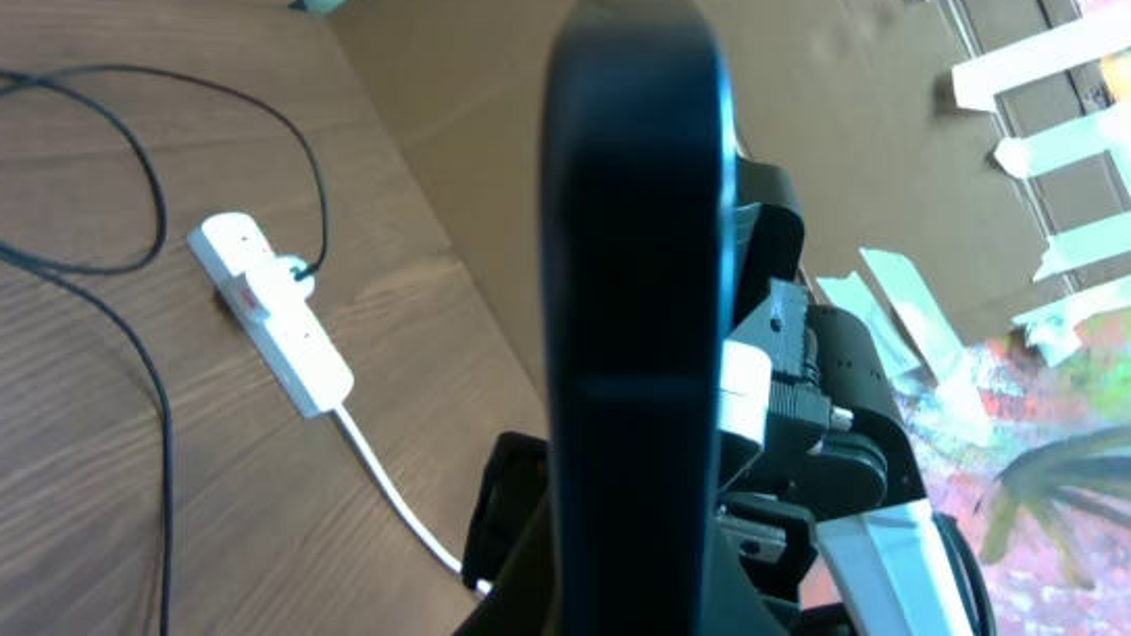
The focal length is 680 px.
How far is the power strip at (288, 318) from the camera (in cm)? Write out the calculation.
Physical size ≈ 20.7 cm
Edges: (221, 215), (342, 400)
Size in the image = sqrt((342 - 221)^2 + (400 - 215)^2) = 221 px
Depth = focal length * physical size / size in the image = 680 * 20.7 / 221 = 63.7 cm
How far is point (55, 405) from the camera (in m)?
0.464
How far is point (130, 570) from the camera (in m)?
0.462
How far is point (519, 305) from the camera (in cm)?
103.6
